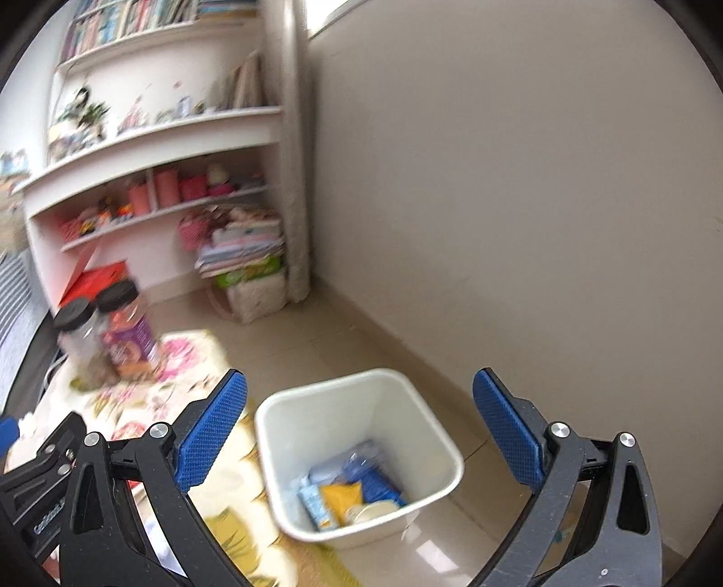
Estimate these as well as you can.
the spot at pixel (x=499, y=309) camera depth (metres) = 0.466
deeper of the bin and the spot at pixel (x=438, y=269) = spot at pixel (x=438, y=269)
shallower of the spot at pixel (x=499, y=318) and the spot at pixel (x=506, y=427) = spot at pixel (x=506, y=427)
